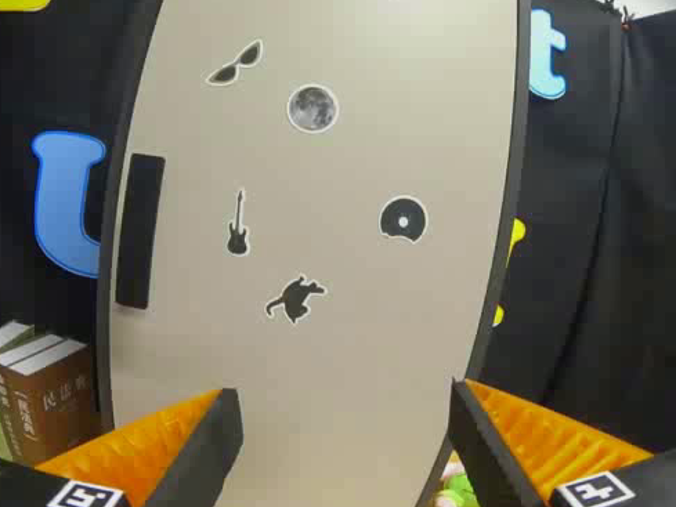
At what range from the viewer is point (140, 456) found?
0.104 metres

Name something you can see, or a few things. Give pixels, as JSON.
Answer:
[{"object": "dark vertical handle", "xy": [138, 232]}]

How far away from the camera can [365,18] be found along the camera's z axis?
0.807 feet

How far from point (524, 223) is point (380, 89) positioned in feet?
2.188

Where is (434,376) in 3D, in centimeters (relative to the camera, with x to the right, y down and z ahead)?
(6.6, 9.9, 29.8)

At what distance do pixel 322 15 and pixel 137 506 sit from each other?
287 millimetres

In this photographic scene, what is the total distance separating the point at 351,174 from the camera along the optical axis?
0.264 metres

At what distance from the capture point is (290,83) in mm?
249

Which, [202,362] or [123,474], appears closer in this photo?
[123,474]

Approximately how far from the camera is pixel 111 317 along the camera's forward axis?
26.0 cm

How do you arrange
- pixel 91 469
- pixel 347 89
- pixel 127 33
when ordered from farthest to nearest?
1. pixel 127 33
2. pixel 347 89
3. pixel 91 469

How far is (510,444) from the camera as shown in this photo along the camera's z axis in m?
0.110

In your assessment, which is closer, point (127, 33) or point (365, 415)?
point (365, 415)

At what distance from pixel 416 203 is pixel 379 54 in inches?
4.30

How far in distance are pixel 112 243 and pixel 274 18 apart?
0.186m

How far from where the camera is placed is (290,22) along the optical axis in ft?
0.789

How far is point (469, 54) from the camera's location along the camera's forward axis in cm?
26.0

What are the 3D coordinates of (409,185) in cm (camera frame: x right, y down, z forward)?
(4.4, -4.7, 27.1)
